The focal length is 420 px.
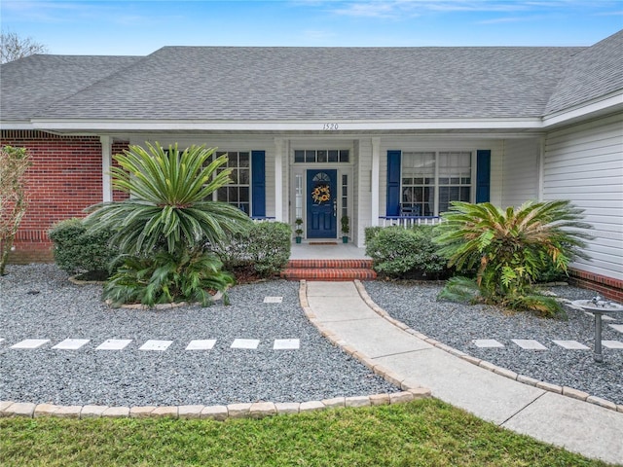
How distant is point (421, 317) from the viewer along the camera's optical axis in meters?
5.26

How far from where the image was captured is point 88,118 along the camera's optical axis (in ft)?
25.7

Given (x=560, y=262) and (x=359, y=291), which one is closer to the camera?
(x=560, y=262)

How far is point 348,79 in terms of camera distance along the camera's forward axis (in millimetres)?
9859

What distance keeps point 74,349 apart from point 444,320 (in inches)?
161

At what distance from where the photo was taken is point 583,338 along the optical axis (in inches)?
179

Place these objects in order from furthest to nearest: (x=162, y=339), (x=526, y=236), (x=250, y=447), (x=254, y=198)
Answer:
(x=254, y=198), (x=526, y=236), (x=162, y=339), (x=250, y=447)

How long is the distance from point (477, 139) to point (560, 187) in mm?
2510

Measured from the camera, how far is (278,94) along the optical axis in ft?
29.5

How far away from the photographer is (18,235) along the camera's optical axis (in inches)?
346

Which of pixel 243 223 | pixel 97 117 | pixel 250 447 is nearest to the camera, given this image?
pixel 250 447

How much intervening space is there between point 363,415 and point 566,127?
7.20 m

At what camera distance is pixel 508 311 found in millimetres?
5449

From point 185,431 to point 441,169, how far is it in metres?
9.04

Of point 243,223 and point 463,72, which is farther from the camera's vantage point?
point 463,72

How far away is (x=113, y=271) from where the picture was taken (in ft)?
24.2

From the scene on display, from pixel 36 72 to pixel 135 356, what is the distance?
10.5m

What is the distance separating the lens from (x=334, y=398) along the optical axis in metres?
3.05

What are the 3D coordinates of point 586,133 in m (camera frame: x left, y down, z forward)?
(-4.65, -1.69, 7.05)

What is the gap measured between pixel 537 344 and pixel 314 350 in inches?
91.0

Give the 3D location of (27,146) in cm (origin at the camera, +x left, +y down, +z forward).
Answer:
(602, -185, 884)

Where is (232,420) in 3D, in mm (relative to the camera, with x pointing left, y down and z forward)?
(525, 1240, 2760)
